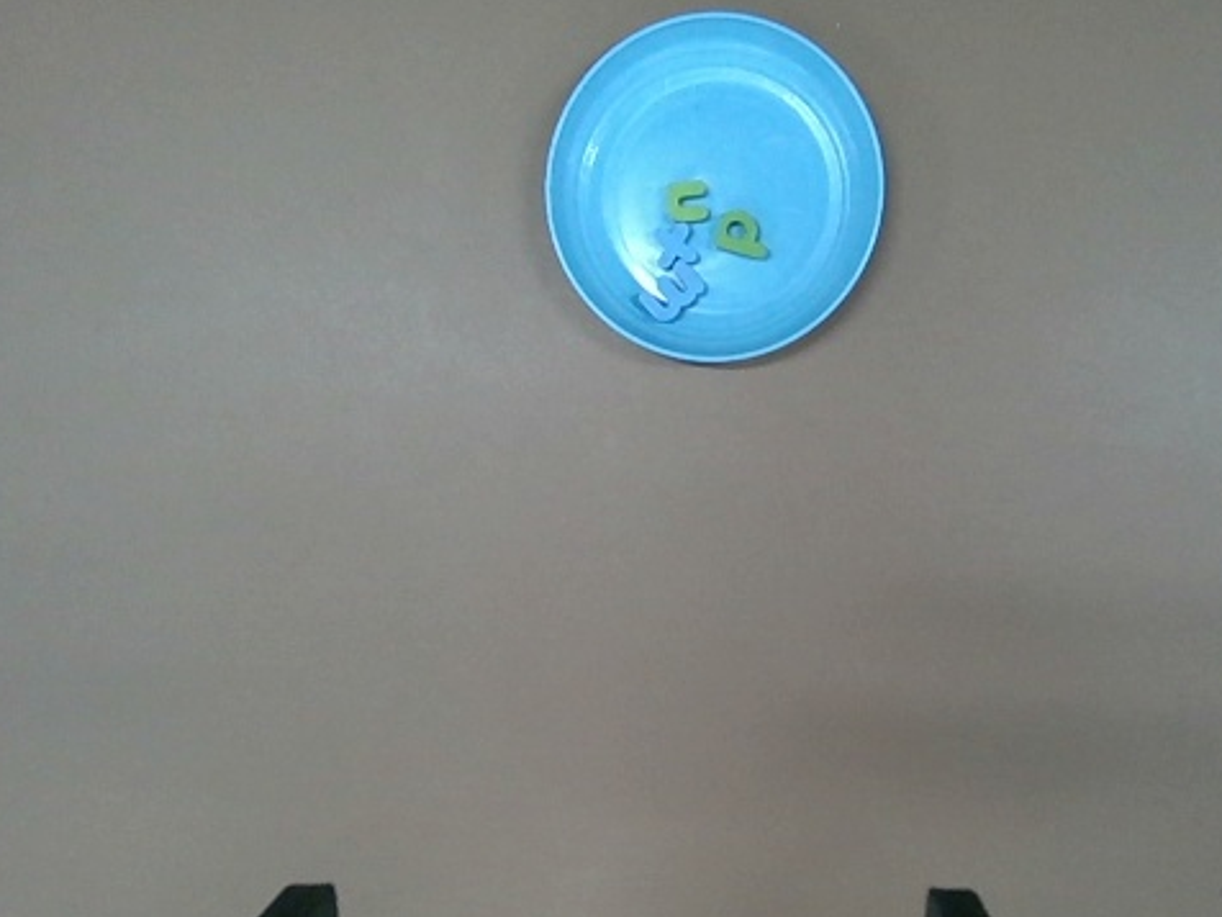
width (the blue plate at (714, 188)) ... 20 centimeters
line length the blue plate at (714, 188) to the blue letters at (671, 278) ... 6 centimeters
